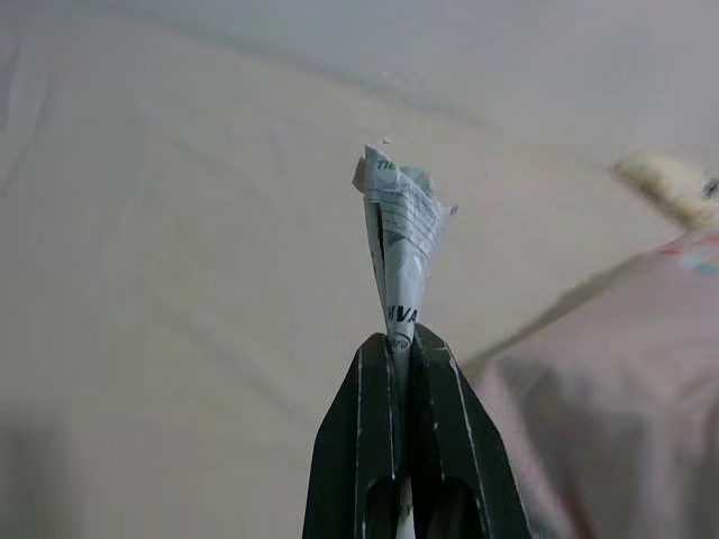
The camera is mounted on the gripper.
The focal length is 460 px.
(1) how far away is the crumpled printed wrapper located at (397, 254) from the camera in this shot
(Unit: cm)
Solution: 11
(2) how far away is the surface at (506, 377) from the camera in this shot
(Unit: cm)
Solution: 30
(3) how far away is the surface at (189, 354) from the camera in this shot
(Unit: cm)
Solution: 28
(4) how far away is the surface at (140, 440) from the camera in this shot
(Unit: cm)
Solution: 24
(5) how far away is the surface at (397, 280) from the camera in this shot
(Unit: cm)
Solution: 10
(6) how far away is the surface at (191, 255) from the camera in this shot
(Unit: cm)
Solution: 34
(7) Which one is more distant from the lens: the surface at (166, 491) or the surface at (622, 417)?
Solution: surface at (622, 417)
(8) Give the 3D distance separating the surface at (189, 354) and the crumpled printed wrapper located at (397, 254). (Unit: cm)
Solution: 22
